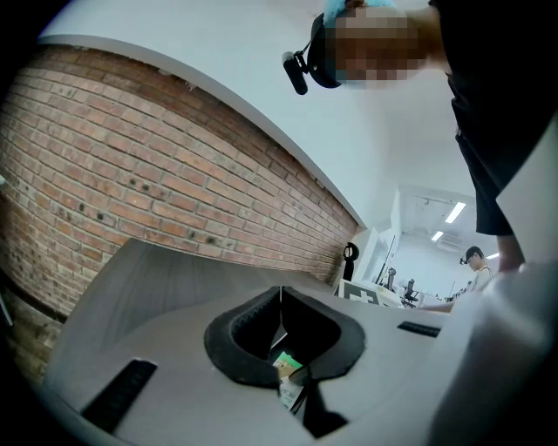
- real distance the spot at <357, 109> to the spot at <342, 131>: 46.0 centimeters
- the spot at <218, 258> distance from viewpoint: 61.7 centimeters
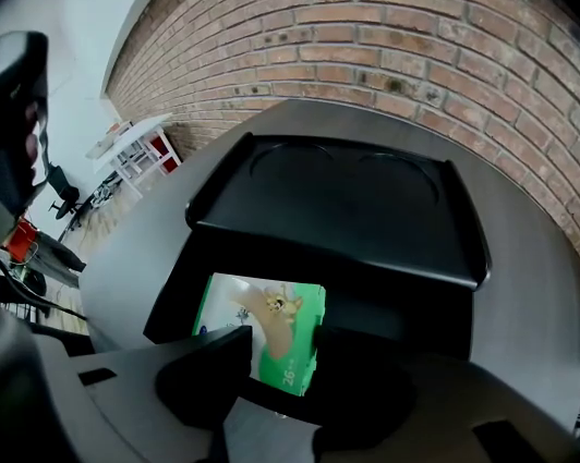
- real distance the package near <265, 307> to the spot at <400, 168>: 17.7 centimeters
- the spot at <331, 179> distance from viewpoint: 14.3 centimeters
